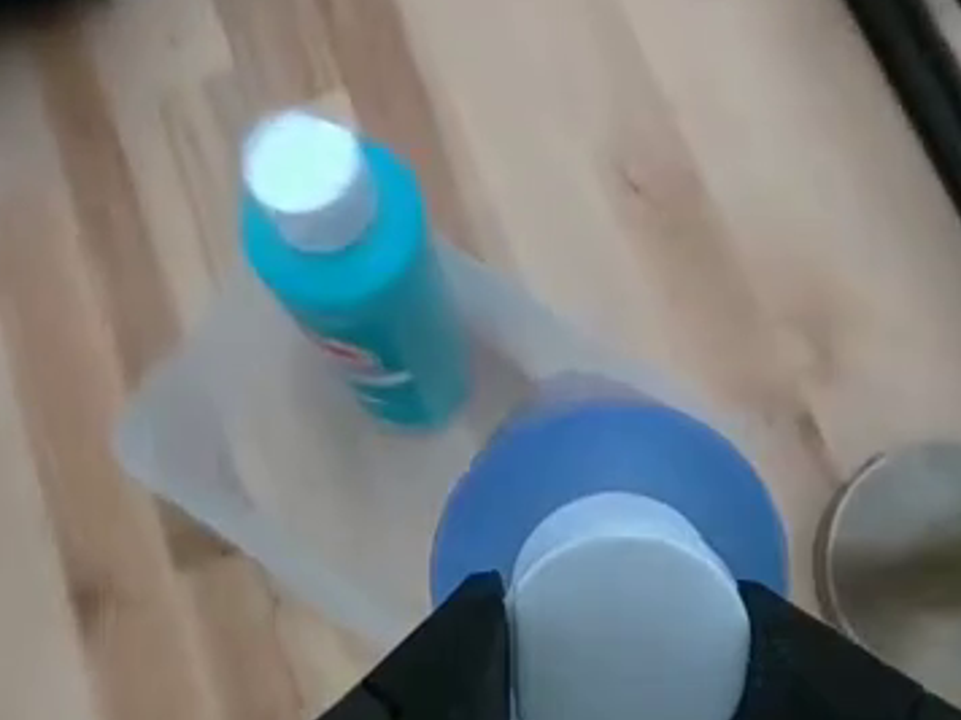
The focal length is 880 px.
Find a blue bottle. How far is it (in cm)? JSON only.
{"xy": [333, 217], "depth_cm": 20.7}
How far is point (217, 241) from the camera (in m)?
0.381
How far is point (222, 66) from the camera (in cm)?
40.0
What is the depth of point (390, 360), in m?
0.268
